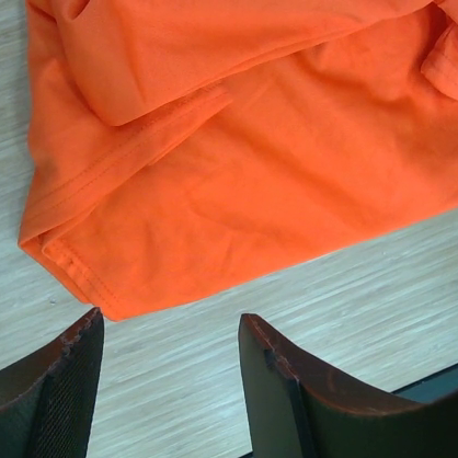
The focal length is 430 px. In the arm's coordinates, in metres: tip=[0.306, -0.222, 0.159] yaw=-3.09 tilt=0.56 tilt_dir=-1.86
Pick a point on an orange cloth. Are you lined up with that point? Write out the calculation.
Orange cloth: at (220, 142)
Going straight down, the gripper lands at: (132, 221)
Error right in the image ≈ 0.057 m
Error up in the image ≈ 0.047 m
Image right, in the arm's axes = (cos(yaw), sin(yaw)) = (cos(-3.09), sin(-3.09)) = (-0.999, -0.052)
Image up, in the arm's axes = (-sin(yaw), cos(yaw)) = (0.052, -0.999)
Move = error right × image right + error up × image up = 0.057 × (-0.999, -0.052) + 0.047 × (0.052, -0.999) = (-0.054, -0.050) m
New position = tip + move = (0.306, -0.222) + (-0.054, -0.050) = (0.252, -0.272) m
Distance to move = √((-0.054)² + (-0.050)²) = 0.074 m
Lined up (within 0.02 m)? 0.074 ≥ 0.02, so no
